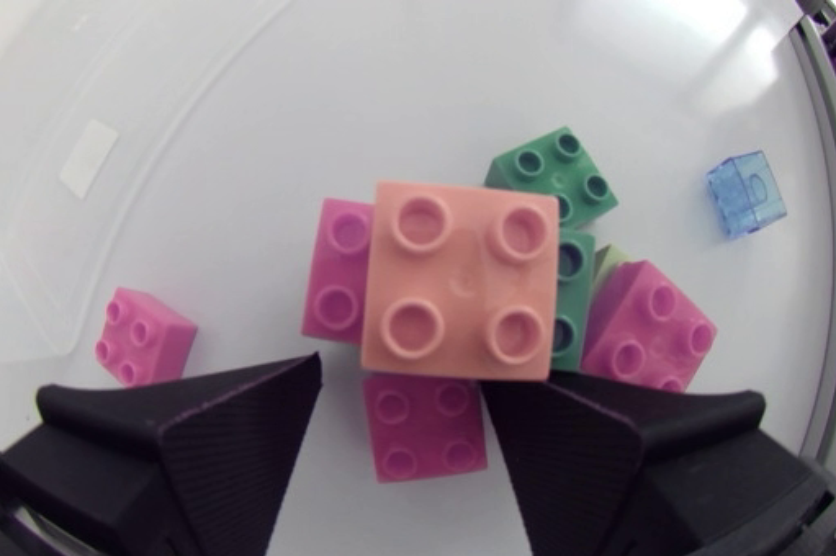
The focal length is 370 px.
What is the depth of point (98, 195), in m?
0.137
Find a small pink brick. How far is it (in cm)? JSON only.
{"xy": [143, 334], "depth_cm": 10.4}
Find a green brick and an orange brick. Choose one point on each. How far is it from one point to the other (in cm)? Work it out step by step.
Green brick: pixel (557, 172), depth ≈ 10.4 cm
Orange brick: pixel (462, 280), depth ≈ 5.8 cm
Offset across the image ≈ 4.9 cm
Depth offset = 10.4 − 5.8 = 4.6 cm
Total distance = √(offset across the image² + depth offset²) = √(4.9² + 4.6²) = 6.7 cm
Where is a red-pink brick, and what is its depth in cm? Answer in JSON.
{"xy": [424, 429], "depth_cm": 9.2}
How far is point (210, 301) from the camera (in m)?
0.124
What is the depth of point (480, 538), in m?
0.102
